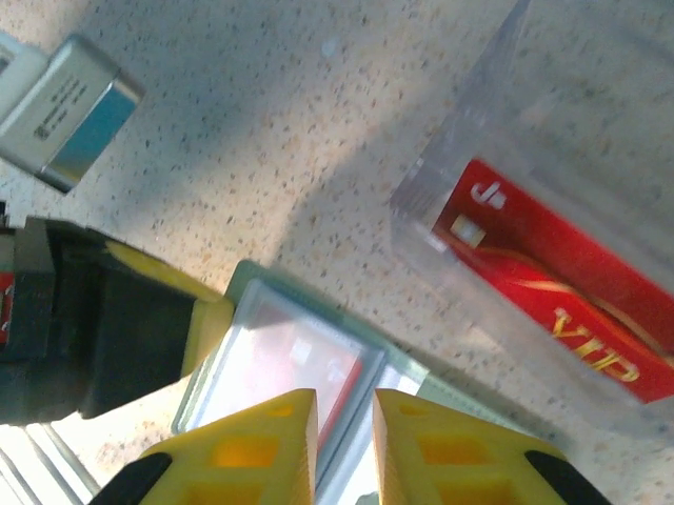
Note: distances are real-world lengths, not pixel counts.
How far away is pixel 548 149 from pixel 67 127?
0.523 ft

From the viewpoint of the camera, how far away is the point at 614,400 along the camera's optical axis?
145 mm

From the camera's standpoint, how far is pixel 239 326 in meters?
0.195

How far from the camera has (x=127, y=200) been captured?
23.8 centimetres

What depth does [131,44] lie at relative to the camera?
23.7 centimetres

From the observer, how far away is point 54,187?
12.0 cm

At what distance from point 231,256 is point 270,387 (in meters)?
0.068

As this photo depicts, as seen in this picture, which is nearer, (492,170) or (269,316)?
(492,170)

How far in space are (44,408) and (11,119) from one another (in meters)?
0.091

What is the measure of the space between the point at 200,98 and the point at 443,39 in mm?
126

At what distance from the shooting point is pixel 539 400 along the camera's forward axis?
0.155 meters

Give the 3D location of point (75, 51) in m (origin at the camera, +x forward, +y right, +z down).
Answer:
(0.111, -0.072, -0.056)

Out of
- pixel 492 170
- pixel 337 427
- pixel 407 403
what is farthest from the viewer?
pixel 337 427

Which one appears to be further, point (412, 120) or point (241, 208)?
point (241, 208)

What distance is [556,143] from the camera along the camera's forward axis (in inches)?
5.99

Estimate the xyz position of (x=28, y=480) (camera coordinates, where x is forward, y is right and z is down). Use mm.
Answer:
(275, -208, 150)

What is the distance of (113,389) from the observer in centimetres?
14.8

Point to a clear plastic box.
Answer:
(474, 154)

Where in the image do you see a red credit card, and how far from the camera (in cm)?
(305, 368), 17.9 cm
